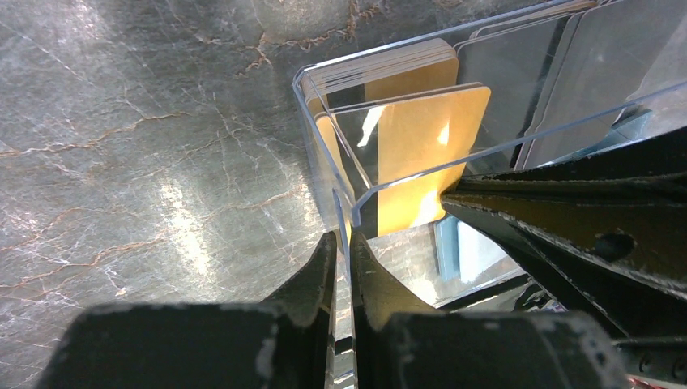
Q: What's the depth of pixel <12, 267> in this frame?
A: Looks like 13.4 cm.
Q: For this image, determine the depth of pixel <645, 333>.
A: Roughly 10.2 cm.
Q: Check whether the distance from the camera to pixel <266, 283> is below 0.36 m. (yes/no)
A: Yes
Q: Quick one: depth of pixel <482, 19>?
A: Approximately 13.3 cm.
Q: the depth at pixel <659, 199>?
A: About 8.4 cm.
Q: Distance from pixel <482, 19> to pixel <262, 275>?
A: approx 16.6 cm
